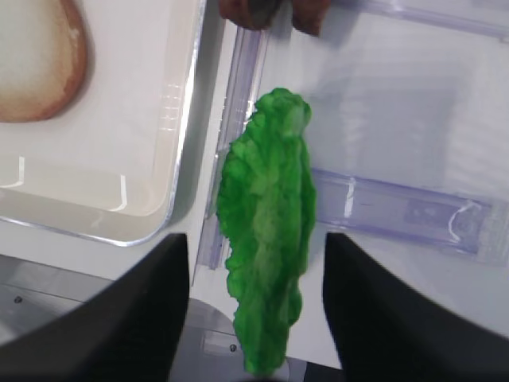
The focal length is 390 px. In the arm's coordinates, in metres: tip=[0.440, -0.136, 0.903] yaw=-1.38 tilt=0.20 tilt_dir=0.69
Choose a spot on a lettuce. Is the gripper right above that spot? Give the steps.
Lettuce: pixel (270, 239)
Spot straight below the gripper: (262, 227)
Gap right in the picture ≈ 0.003 m
Gap up in the picture ≈ -0.004 m
Picture right, in the arm's axes = (cos(yaw), sin(yaw)) = (cos(-1.38), sin(-1.38)) = (0.190, -0.982)
Picture up, in the arm's axes = (-sin(yaw), cos(yaw)) = (0.982, 0.190)
Move = gap right · picture right + gap up · picture up = 0.003 · (0.190, -0.982) + (-0.004) · (0.982, 0.190) = (-0.003, -0.004) m
New position = tip + move = (0.440, -0.136) + (-0.003, -0.004) = (0.437, -0.140) m
Distance to move = √((-0.003)² + (-0.004)²) = 0.005 m
Lined up (within 0.02 m)? 0.005 < 0.02, so yes
